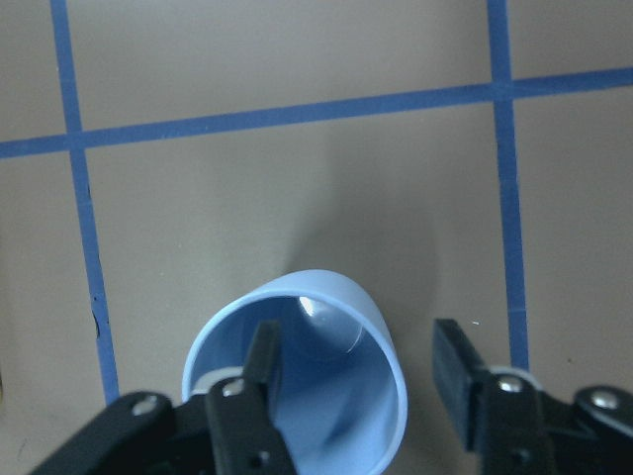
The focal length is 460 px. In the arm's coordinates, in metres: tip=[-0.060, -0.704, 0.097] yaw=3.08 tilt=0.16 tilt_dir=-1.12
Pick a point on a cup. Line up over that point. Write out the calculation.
Cup: pixel (325, 298)
Spot straight below the gripper: (363, 298)
Gap right in the image ≈ -0.013 m
Gap up in the image ≈ 0.014 m
Image right, in the arm's axes = (cos(yaw), sin(yaw)) = (cos(3.08), sin(3.08)) = (-0.998, 0.062)
Image up, in the arm's axes = (-sin(yaw), cos(yaw)) = (-0.062, -0.998)
Move = gap right · image right + gap up · image up = -0.013 · (-0.998, 0.062) + 0.014 · (-0.062, -0.998) = (0.012, -0.015) m
Target = tip + move = (-0.060, -0.704) + (0.012, -0.015) = (-0.048, -0.719) m
Length of the move = √(0.012² + (-0.015)²) = 0.019 m
Lined up to begin with (within 0.02 m)? 0.019 < 0.02, so yes
